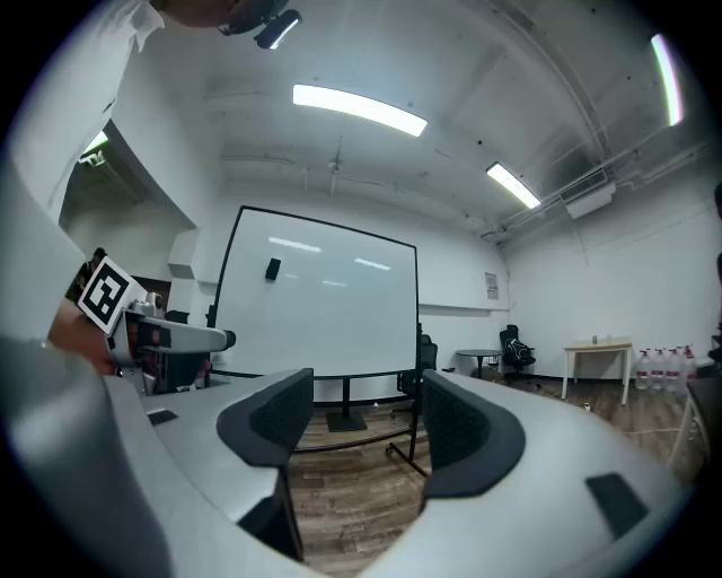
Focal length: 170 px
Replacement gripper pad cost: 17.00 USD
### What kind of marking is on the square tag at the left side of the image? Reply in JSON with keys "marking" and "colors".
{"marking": "blocky square fiducial-style pattern", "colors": ["black", "white"]}

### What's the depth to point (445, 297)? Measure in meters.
about 2.78 meters

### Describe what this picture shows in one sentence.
A fisheye view past two black-padded gripper fingers into a white-walled room with a wood-look floor, a standing whiteboard, some tables and chairs, and part of a person at the left.

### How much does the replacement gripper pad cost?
The replacement gripper pad costs 17.00 USD.

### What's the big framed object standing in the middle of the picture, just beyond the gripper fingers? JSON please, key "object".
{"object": "whiteboard on a stand"}

